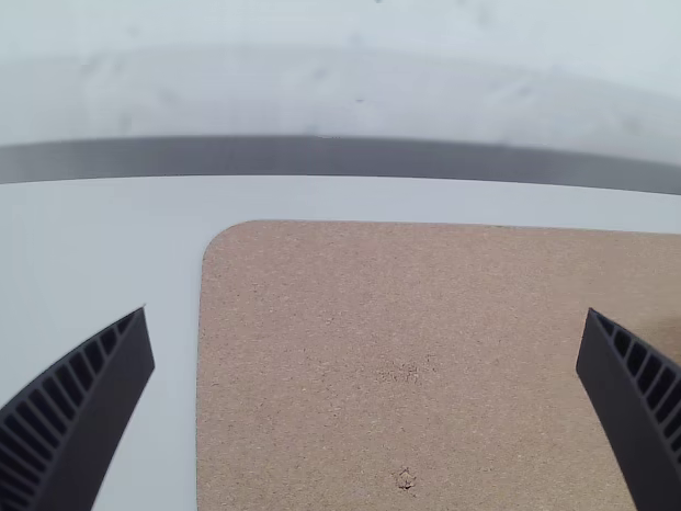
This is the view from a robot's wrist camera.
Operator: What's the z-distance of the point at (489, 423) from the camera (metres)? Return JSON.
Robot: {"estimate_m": 0.357}
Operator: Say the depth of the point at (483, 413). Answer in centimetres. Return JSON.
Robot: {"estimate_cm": 36.1}
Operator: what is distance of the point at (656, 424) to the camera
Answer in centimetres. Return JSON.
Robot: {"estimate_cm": 9.0}
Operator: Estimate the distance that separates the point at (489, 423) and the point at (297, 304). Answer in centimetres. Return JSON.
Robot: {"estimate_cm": 14.6}
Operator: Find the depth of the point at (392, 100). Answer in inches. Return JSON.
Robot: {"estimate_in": 29.6}
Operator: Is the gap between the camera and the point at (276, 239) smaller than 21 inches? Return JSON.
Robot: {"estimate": true}
